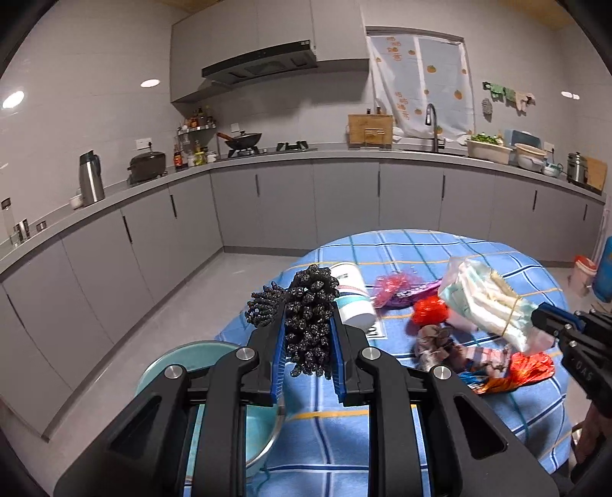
- For the spot at pixel 395,315 and the spot at pixel 371,151, whose distance to the camera is larger?
= spot at pixel 371,151
- What's the distance from my viewpoint to the teal bin at 180,359? Measure in centimetres.
= 31.2
- Distance of the spot at pixel 340,170 from the lens? Measure in centimetres.
= 144.0
- As seen in the photo, which lies farther from the camera: the spot at pixel 302,135 or the spot at pixel 330,287?
= spot at pixel 302,135
- Could you estimate how far the spot at pixel 337,442 is from the camera? Measure in centimetres.
= 18.0
